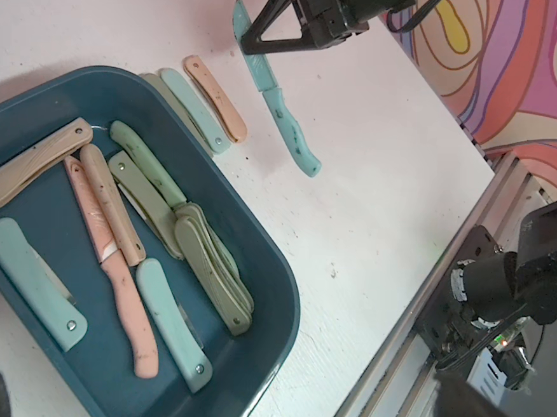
From the lens, the spot at pixel (x=56, y=33) is about 346 mm away.
Comparing the spot at pixel (x=103, y=376) with the spot at pixel (x=549, y=98), the nearer to the camera is the spot at pixel (x=103, y=376).
The spot at pixel (x=477, y=54) is more remote from the camera than the spot at pixel (x=112, y=181) by 354 mm.
The distance from the camera to the spot at pixel (x=306, y=188) comes out to 453 mm.
Measured point to point, the spot at pixel (x=482, y=381) and the spot at pixel (x=306, y=188) are 259 mm apart.
The segment joining the spot at pixel (x=549, y=98) and the spot at pixel (x=103, y=376) has a length of 669 mm.
The z-distance from the camera to the spot at pixel (x=482, y=381) is 497 mm.
